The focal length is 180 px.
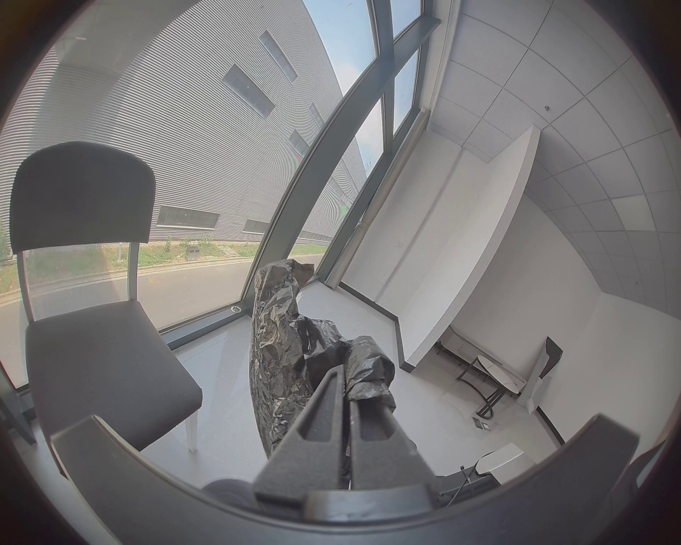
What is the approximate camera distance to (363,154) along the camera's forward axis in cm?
171.5

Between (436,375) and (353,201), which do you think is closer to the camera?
(436,375)

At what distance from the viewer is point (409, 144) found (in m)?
2.095

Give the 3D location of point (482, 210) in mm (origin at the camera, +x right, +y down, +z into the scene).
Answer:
(1666, -740, 1762)

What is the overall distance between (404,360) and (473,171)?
2.868 metres

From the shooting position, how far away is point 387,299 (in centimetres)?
284.1

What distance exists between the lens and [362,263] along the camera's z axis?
2.839 m

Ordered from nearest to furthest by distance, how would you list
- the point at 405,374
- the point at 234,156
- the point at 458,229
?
1. the point at 234,156
2. the point at 405,374
3. the point at 458,229

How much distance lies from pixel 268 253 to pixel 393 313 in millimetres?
2273

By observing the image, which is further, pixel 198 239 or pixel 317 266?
pixel 317 266

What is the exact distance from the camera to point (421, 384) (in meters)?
1.527

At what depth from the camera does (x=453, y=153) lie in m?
2.262

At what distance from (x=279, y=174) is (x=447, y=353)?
3.106 m

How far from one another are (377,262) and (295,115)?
2306 millimetres

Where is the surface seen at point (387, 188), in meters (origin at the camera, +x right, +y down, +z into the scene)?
(0.629, -1.142, 2.308)

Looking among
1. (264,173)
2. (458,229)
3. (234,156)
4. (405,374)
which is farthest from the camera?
(458,229)

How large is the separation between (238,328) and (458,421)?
1994 mm

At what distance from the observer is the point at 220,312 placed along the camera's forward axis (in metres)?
1.011

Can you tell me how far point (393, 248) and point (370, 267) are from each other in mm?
456

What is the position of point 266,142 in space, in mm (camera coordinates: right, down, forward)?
(-337, -594, 686)

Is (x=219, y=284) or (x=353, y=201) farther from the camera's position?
(x=353, y=201)

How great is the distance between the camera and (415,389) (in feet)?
4.684

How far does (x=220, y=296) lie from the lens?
99.4 centimetres
